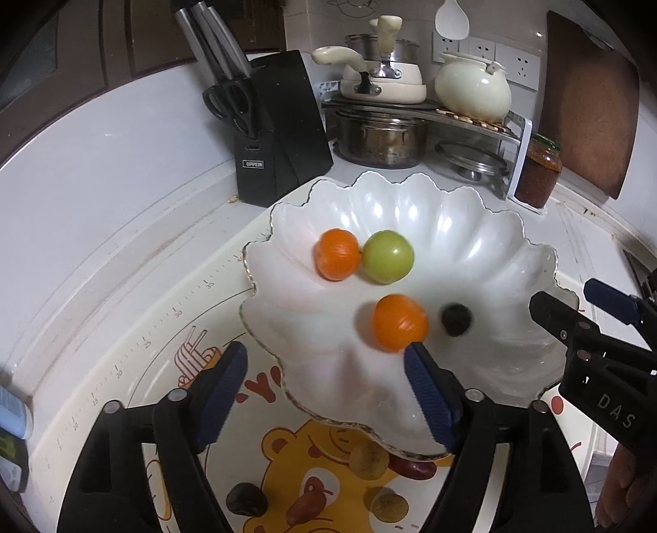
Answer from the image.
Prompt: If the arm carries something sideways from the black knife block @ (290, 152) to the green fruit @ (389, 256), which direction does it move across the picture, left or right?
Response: Right.

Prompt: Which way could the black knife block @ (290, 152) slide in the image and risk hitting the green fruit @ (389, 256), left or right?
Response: Right.

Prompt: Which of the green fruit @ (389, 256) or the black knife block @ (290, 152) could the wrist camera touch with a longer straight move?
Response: The black knife block.

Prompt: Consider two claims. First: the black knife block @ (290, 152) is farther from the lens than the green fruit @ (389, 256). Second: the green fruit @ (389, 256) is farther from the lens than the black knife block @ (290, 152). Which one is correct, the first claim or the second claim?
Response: The first claim.

